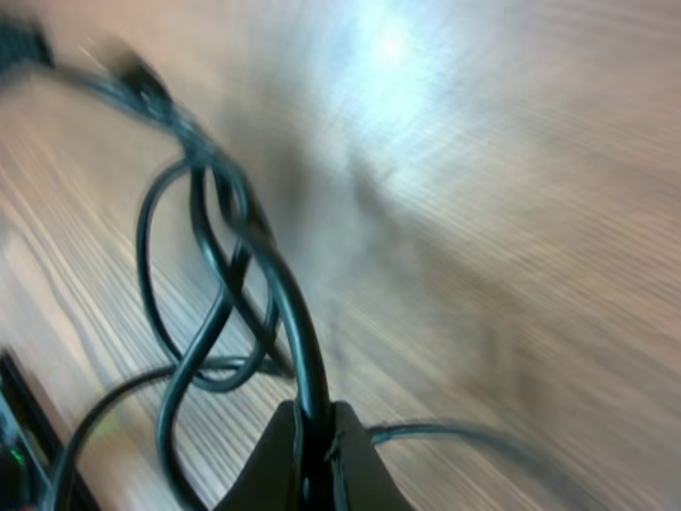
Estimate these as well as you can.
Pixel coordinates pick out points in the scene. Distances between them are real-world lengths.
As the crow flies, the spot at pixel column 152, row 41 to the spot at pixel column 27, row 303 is 29.8 cm.
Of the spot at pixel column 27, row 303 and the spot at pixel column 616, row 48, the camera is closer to the spot at pixel column 616, row 48.
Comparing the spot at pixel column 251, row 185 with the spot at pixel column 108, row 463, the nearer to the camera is the spot at pixel column 251, row 185.
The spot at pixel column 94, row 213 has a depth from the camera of 38.8 cm.
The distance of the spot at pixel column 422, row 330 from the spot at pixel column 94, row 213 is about 30.9 cm.
